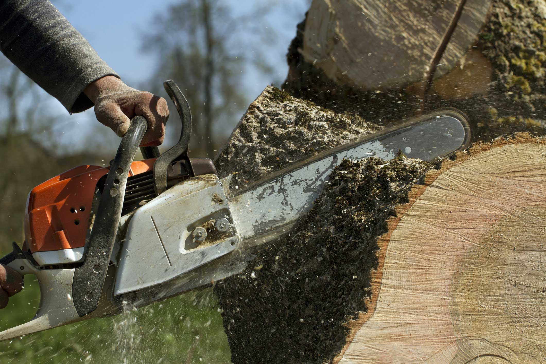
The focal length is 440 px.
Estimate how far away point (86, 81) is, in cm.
62.2
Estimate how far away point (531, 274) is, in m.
0.55
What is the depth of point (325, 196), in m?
0.65
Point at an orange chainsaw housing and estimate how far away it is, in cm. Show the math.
Location: (66, 207)
Opposite edges: (26, 241), (154, 158)
Size in the image = sqrt((154 - 26)**2 + (241 - 158)**2) = 153 px
Physical size ~ 20.0 cm
Depth = focal length * physical size / size in the image = 440 * 20.0 / 153 = 57.5 cm
